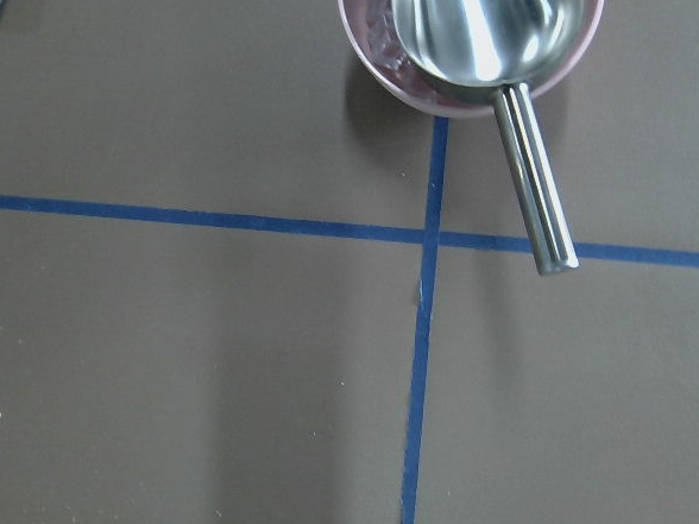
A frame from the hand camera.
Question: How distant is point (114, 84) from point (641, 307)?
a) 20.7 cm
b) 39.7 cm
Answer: b

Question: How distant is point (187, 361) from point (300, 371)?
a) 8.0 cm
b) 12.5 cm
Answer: a

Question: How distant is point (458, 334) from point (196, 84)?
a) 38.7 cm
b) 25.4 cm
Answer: b

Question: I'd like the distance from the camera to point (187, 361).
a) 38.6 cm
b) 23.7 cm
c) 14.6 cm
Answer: a

